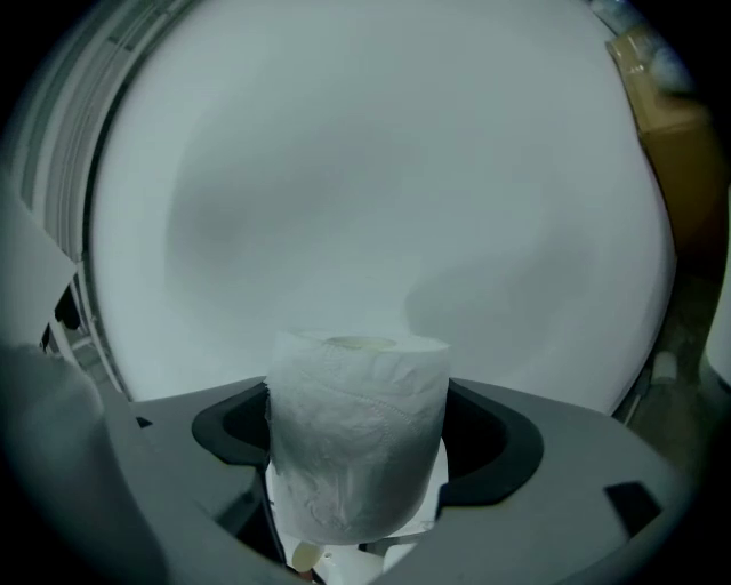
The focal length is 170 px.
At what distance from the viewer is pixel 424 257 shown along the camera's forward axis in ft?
0.467

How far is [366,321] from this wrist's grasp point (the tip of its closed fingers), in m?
0.063

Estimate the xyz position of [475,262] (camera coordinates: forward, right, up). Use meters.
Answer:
(0.136, 0.099, 0.027)

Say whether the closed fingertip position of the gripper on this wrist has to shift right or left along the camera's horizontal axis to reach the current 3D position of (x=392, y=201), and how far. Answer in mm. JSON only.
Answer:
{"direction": "right", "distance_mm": 31}

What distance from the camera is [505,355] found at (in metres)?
0.153

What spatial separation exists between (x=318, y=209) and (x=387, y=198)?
2.46 inches

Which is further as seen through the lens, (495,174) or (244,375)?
(244,375)

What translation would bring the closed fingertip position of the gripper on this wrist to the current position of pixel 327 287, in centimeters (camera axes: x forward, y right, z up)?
(5.4, -2.8, 5.8)

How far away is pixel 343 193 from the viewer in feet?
0.453

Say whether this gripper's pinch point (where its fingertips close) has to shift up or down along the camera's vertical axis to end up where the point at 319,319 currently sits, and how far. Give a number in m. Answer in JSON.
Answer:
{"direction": "up", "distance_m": 0.026}

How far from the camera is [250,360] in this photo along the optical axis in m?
0.200

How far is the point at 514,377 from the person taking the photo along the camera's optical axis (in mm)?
157

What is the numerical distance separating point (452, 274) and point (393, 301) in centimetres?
5.8

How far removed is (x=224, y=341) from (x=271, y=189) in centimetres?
21.0

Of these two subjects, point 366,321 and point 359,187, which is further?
point 366,321

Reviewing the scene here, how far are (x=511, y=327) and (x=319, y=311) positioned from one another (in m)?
0.199

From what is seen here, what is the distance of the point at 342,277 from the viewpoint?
0.513ft

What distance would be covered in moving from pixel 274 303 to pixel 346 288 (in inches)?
3.27

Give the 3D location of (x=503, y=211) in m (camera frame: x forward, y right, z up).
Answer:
(0.121, 0.124, 0.072)

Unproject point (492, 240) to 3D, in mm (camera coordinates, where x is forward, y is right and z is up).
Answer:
(129, 115, 46)

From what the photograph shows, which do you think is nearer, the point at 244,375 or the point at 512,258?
the point at 512,258

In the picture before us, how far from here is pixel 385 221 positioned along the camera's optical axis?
0.139 m

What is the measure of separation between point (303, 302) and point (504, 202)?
213mm

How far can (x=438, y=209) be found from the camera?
0.428 feet

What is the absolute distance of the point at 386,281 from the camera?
0.152 metres
